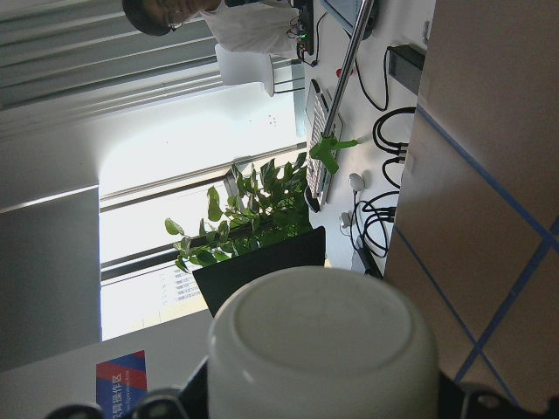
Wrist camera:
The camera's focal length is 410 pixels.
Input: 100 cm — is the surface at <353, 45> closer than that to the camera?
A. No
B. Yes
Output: B.
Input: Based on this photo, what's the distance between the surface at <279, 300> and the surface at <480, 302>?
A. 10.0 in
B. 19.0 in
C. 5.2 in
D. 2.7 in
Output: B.
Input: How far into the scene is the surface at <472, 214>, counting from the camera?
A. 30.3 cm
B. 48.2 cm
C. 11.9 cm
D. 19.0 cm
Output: B.
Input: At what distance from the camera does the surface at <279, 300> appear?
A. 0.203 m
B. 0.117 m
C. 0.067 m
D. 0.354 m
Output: B.
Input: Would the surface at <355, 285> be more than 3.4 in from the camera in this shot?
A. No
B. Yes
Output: B.
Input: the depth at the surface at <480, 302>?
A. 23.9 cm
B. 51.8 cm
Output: B.
